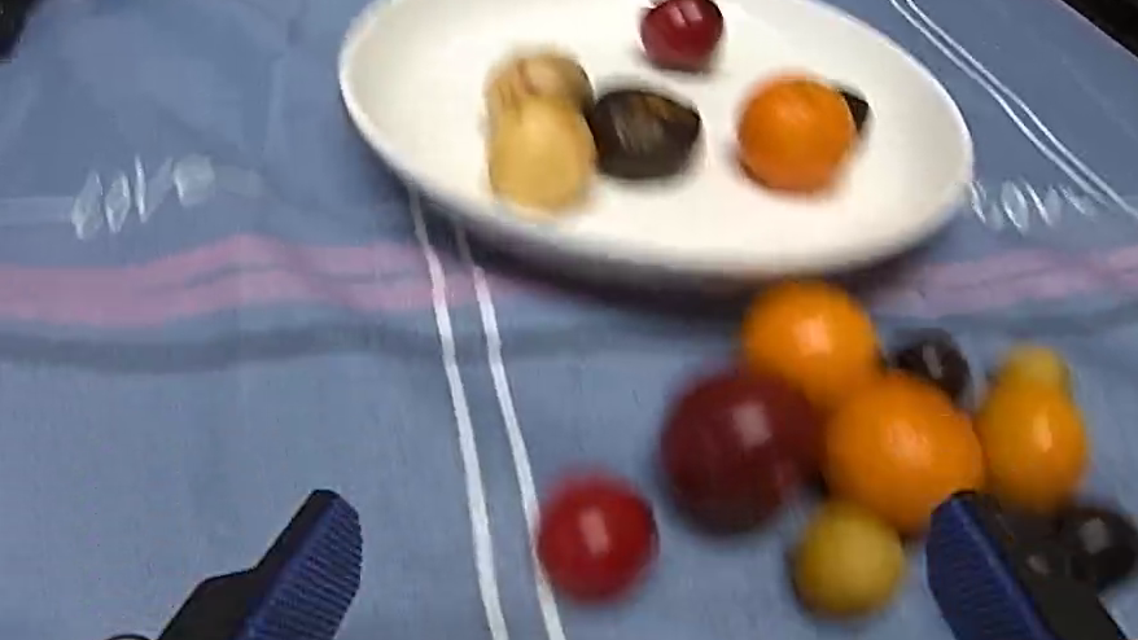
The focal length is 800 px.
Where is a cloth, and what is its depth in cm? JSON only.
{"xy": [25, 342], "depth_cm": 19.2}
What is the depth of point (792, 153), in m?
0.280
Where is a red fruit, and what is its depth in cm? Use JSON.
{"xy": [592, 542], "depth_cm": 16.4}
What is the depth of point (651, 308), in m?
0.243
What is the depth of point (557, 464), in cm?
20.1
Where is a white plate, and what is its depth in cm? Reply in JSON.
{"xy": [420, 56], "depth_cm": 32.1}
